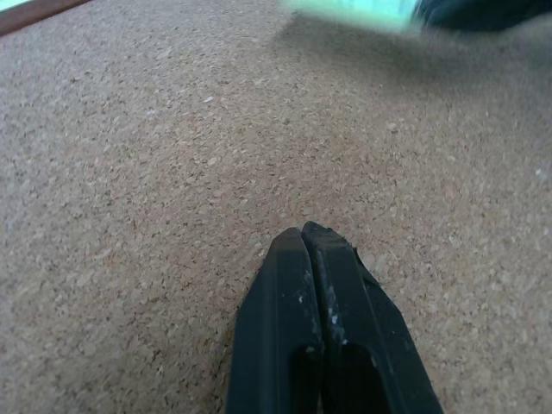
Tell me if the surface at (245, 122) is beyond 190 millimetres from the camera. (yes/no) no
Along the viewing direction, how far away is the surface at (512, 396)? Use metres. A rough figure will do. 0.08 metres
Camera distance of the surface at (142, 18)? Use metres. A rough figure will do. 0.18 metres
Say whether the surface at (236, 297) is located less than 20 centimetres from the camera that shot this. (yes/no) yes
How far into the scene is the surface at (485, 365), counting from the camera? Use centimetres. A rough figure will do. 9 centimetres
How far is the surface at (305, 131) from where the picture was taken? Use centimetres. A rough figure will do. 14 centimetres
